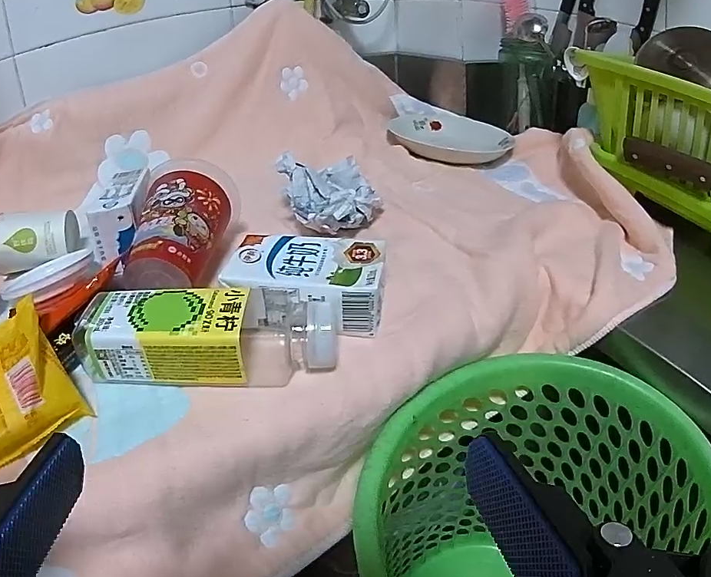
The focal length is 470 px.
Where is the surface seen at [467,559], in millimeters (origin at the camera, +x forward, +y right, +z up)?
(436, 132, -283)

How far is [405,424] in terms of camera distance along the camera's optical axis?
299 millimetres

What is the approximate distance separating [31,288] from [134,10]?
429 mm

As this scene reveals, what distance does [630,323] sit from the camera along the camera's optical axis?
1.105ft

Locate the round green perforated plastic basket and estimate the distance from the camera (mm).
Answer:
[563,396], 347 mm

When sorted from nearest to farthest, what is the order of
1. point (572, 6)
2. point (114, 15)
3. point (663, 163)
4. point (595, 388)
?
1. point (595, 388)
2. point (663, 163)
3. point (114, 15)
4. point (572, 6)

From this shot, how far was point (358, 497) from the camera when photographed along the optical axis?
254 millimetres

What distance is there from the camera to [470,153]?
579mm

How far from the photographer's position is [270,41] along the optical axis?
595 millimetres

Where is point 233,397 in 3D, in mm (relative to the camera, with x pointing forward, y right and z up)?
(270, -71, -65)

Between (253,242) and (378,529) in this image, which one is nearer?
(378,529)

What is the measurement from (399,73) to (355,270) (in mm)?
640

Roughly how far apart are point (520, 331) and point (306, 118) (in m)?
0.410

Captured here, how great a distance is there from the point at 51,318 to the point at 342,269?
0.210 meters

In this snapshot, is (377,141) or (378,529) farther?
(377,141)

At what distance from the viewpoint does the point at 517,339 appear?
1.156 feet

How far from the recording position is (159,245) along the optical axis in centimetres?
31.4

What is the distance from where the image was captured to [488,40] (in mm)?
720
